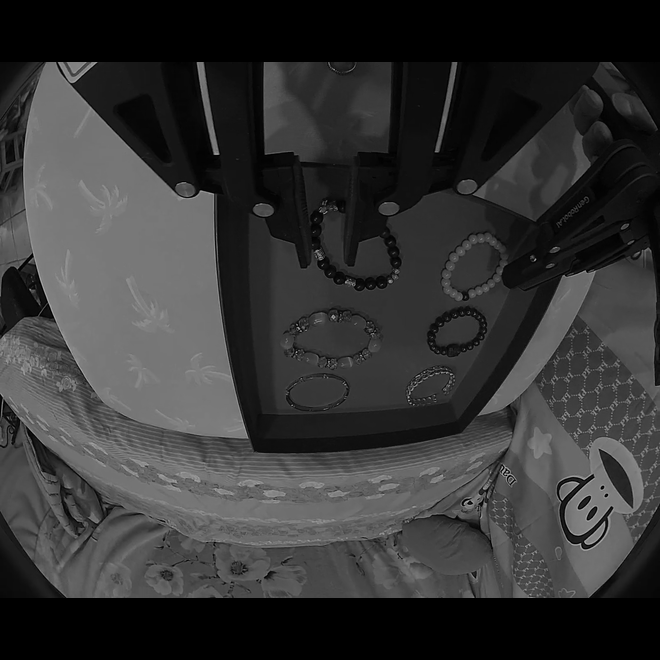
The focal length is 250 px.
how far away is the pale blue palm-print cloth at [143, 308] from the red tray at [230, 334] 3.9 in
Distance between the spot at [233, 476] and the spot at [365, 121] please 16.1 in
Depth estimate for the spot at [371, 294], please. 7.4 in
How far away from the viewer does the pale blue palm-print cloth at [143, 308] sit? 6.6 in
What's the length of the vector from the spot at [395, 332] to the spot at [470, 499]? 24.9 in
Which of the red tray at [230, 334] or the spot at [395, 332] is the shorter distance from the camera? the red tray at [230, 334]
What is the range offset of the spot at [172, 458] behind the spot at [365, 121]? 6.2 in
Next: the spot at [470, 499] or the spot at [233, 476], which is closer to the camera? the spot at [233, 476]
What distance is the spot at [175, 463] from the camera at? 10.8 in
